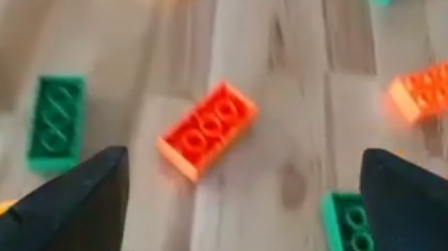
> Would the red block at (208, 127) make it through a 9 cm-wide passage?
yes
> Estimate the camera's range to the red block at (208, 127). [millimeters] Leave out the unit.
346
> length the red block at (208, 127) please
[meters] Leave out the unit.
0.070
